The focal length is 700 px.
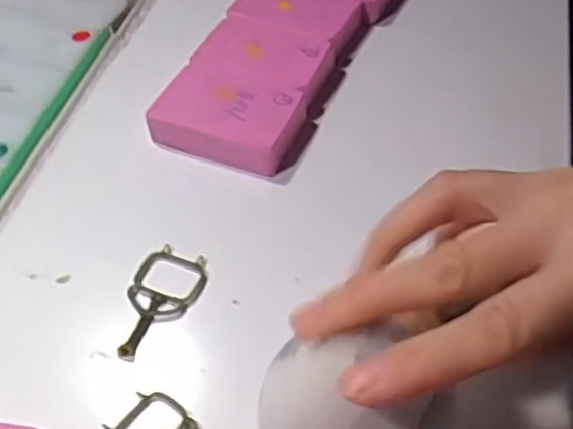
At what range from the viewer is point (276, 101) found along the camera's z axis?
1.149 ft

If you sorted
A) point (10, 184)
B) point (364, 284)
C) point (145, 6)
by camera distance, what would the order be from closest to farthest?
point (364, 284)
point (10, 184)
point (145, 6)

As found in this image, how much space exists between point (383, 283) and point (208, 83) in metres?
0.188

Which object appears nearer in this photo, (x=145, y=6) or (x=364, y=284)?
(x=364, y=284)

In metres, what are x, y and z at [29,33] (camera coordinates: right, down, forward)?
(-0.153, -0.108, 0.415)

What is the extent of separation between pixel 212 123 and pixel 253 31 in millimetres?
70

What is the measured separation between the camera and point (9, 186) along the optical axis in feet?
1.139

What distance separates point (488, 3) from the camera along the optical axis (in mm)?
464

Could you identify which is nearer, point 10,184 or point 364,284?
point 364,284

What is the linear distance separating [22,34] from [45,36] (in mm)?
13

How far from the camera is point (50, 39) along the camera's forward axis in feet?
1.352

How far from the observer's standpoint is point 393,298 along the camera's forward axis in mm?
205

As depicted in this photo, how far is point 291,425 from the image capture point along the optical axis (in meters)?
0.202

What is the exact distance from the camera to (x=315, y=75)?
36.3 cm

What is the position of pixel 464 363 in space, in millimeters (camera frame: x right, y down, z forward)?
(46, 39, 182)

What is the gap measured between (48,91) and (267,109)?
4.96 inches

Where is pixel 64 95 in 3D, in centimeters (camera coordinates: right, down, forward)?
(-12.2, -6.6, 38.4)

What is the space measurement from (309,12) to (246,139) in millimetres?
104

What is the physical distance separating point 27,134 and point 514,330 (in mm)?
272

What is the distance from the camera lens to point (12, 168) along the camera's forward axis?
1.148 ft

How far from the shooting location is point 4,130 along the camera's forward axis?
0.360 metres

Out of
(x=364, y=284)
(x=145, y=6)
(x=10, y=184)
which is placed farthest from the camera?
(x=145, y=6)
